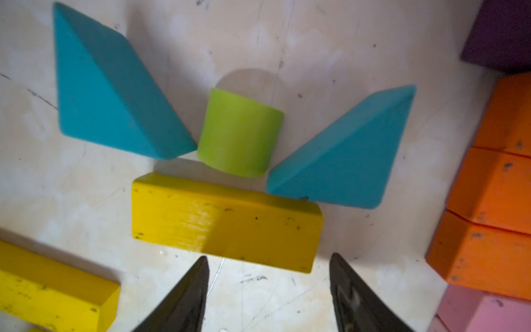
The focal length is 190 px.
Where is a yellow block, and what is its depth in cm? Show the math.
Pixel: (249, 226)
Edges: (132, 203), (319, 239)
Size in the image = √((319 - 132)² + (239 - 203)²) = 190 px
Real size ≈ 8.9 cm
Depth = focal length · real size / size in the image = 190 · 8.9 / 190 = 8.9 cm
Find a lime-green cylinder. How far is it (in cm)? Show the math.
Pixel: (242, 125)
Edges: (203, 124), (274, 147)
Size in the image = √((274 - 203)² + (147 - 124)²) = 75 px
Real size ≈ 3.3 cm
Depth = focal length · real size / size in the image = 190 · 3.3 / 75 = 8.4 cm
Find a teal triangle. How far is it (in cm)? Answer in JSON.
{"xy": [117, 112], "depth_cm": 6.5}
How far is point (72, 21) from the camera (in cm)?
6.1
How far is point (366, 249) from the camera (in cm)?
10.2
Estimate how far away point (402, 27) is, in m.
0.080
